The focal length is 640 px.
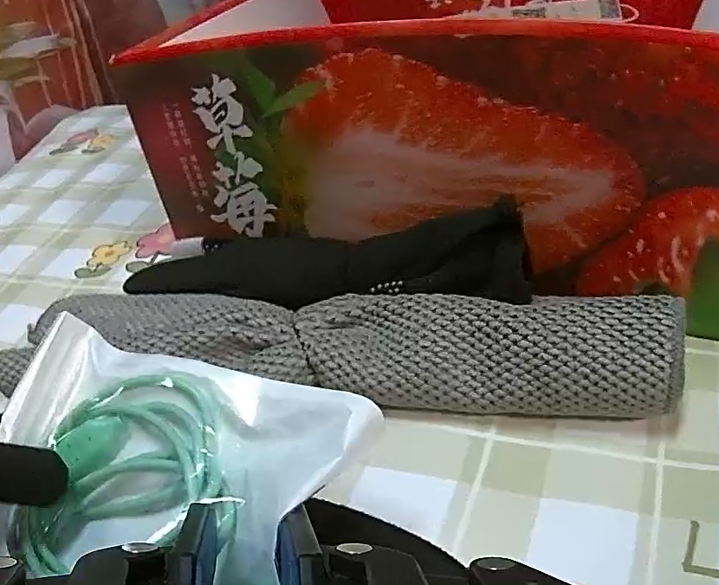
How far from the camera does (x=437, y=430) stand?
0.802 ft

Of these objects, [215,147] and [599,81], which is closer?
[599,81]

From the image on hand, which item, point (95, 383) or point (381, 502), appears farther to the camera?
point (381, 502)

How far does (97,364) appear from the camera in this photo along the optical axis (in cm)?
17.8

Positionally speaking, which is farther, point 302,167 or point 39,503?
point 302,167

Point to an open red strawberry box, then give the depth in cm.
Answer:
(494, 133), 24.6 cm

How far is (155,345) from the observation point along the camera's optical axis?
26.3 centimetres

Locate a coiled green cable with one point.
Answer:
(147, 454)

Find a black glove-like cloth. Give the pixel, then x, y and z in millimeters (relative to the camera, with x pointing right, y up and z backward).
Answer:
(346, 273), at (-5, 8, -283)

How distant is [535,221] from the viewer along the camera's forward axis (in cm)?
26.2

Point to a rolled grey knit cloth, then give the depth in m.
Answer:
[450, 351], 0.240 m

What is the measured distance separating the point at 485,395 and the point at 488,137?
0.10 meters

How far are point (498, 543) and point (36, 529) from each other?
0.15 m

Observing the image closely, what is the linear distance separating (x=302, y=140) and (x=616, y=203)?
0.14 metres

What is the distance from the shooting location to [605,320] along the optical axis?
0.726 ft

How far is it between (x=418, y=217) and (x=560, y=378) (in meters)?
0.10

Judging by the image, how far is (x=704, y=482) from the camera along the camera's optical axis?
203 mm

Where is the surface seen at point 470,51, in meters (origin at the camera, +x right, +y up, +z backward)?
(0.044, 0.090, -0.229)

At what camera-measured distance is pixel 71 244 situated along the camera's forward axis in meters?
0.42

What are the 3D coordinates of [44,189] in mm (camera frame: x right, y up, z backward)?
(-276, 98, -525)

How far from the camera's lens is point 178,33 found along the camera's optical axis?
33.9 centimetres
